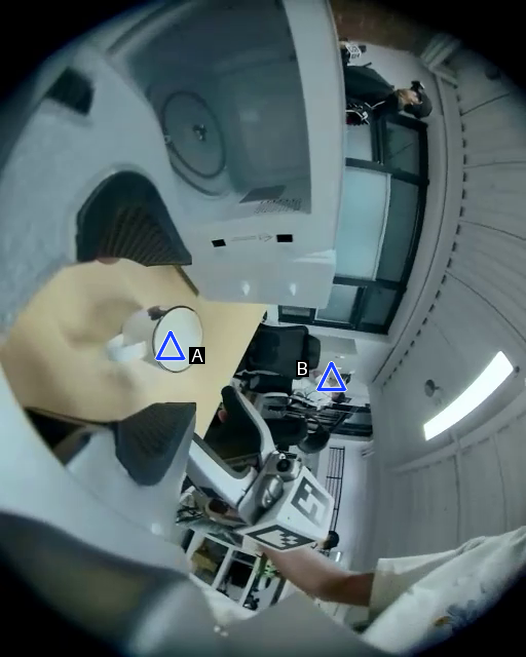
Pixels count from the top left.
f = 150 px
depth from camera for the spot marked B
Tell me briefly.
Depth: 267.6 centimeters.
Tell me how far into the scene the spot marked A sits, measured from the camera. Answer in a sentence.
Its depth is about 15.1 centimeters.
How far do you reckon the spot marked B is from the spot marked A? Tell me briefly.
Roughly 297.9 centimeters in a straight line.
